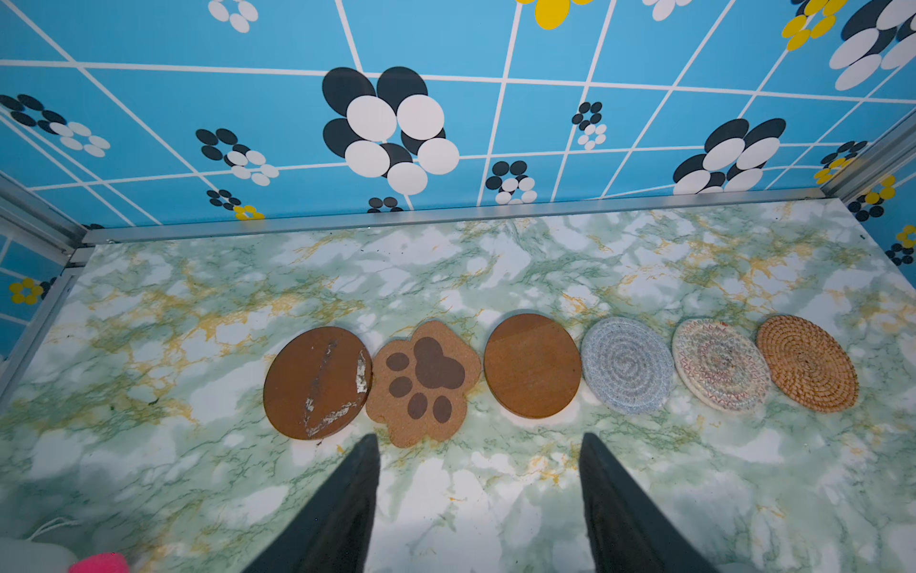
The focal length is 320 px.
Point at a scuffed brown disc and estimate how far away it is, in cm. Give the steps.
Pixel: (319, 375)
Endpoints: (284, 347), (351, 420)
Size in the image = √((351 − 284)² + (420 − 347)²) = 99 px
Real size ≈ 11.3 cm
Distance = focal length × real size / size in the image = 320 × 11.3 / 99 = 36.5 cm
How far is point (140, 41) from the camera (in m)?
0.29
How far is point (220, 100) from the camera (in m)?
0.34
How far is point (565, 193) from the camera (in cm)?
51.7
